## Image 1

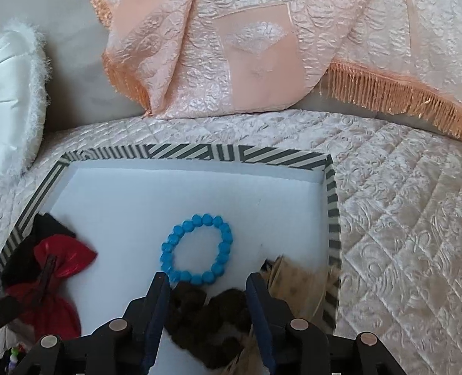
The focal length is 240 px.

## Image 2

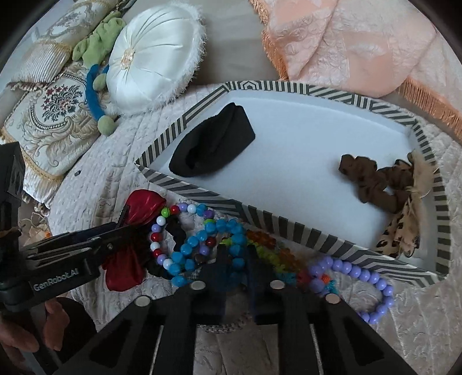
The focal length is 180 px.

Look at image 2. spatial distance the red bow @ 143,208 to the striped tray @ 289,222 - 0.13 m
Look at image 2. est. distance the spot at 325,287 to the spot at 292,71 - 0.40 m
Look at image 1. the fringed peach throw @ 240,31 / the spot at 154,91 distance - 0.15 m
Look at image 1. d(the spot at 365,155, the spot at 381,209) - 0.07 m
